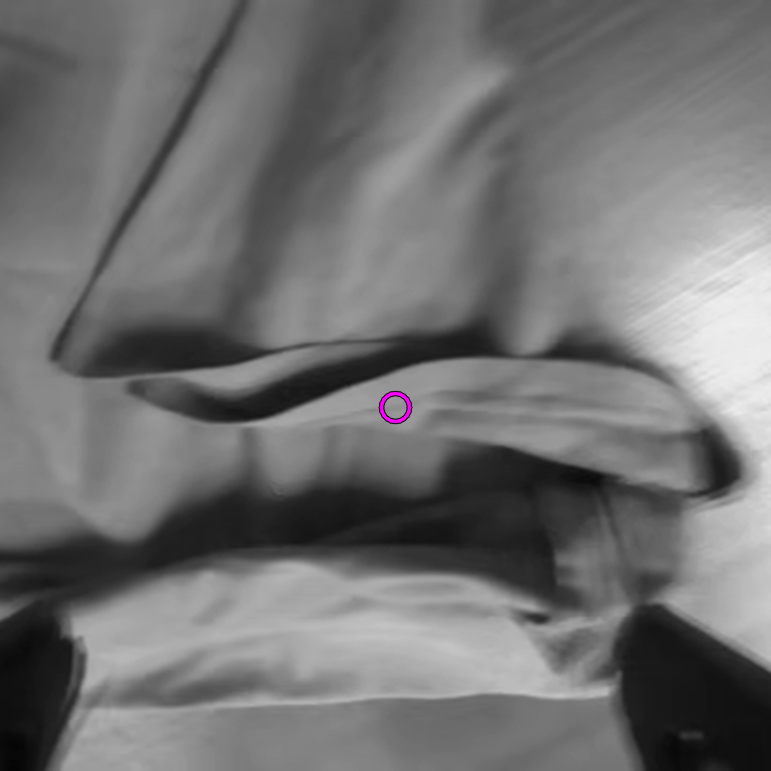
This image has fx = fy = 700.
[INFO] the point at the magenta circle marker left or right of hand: right
